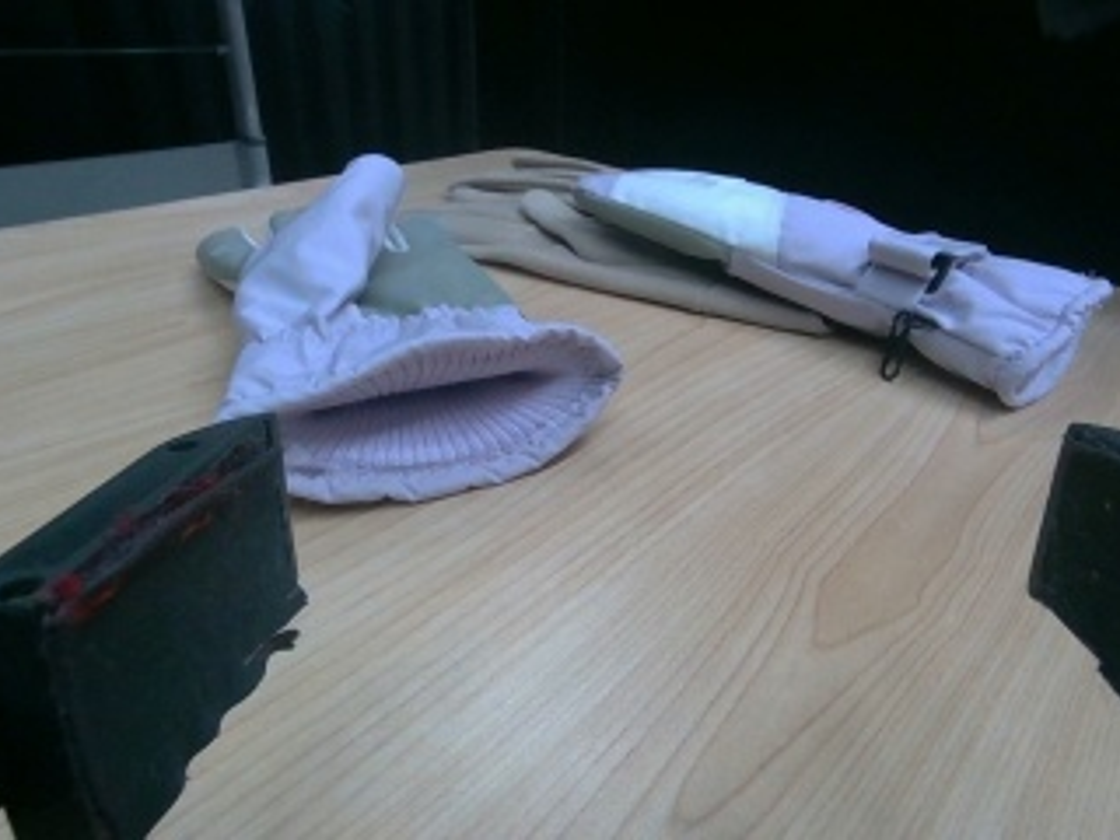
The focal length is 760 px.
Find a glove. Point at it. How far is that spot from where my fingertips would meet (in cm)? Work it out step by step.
Where the fingertips would meet: at (656, 471), depth ≈ 11.4 cm
Glove: at (992, 313), depth ≈ 28.6 cm
Forward = object depth − fingertip depth = 28.6 − 11.4 = 17.2 cm
Right of the fingertips ≈ 14.2 cm
Down from the fingertips ≈ -4.8 cm
Straight-line distance = √(forward² + right² + down²) = √(17.2² + 14.2² + (-4.8)²) = 22.8 cm
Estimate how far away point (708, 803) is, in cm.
14.3
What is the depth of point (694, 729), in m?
0.158
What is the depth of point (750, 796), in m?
0.145
